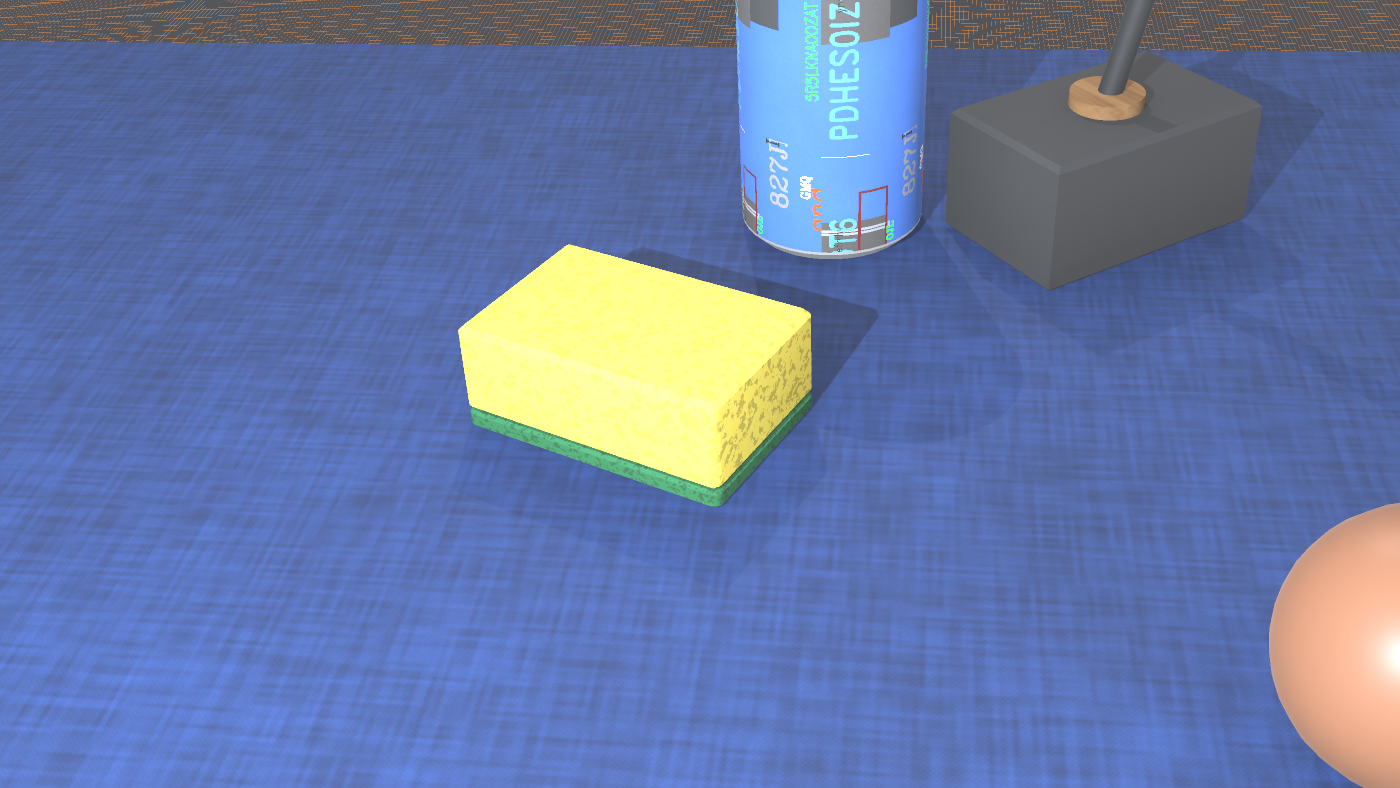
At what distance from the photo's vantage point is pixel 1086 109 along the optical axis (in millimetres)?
554

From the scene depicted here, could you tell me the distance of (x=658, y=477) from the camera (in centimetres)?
47.0

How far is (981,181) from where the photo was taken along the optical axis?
1.853 ft

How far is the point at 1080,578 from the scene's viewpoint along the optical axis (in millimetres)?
434

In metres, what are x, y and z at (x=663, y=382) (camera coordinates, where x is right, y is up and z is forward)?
(-0.010, 0.003, 0.455)

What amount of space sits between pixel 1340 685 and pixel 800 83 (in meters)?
0.276

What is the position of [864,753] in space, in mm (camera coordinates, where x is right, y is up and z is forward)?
(39, -86, 387)

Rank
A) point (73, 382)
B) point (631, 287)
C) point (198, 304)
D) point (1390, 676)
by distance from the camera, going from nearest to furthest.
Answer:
point (1390, 676) → point (631, 287) → point (73, 382) → point (198, 304)

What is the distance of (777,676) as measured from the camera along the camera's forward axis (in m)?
0.409

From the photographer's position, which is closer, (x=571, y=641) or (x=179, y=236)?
(x=571, y=641)

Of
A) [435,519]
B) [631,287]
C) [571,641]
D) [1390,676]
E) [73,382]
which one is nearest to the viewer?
[1390,676]

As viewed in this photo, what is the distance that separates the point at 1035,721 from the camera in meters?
0.393

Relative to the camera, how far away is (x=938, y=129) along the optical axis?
66.0 centimetres

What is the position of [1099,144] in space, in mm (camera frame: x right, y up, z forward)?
(133, 83, 538)

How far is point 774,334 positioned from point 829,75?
0.109 m

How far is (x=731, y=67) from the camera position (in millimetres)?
720

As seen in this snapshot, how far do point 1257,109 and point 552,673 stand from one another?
322mm

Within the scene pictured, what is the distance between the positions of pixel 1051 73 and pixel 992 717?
384 mm

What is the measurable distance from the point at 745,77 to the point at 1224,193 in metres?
0.175

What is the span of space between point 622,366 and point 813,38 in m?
0.139

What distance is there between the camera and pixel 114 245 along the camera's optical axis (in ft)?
2.003

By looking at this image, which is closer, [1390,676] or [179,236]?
[1390,676]

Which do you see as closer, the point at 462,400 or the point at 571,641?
the point at 571,641
